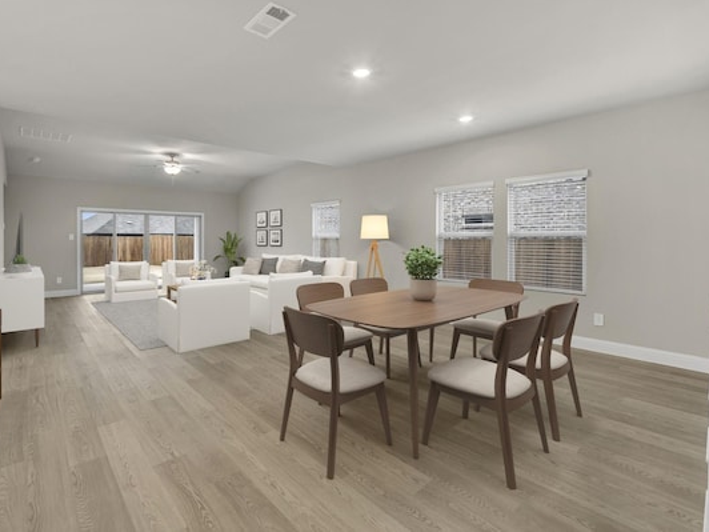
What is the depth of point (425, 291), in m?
2.631
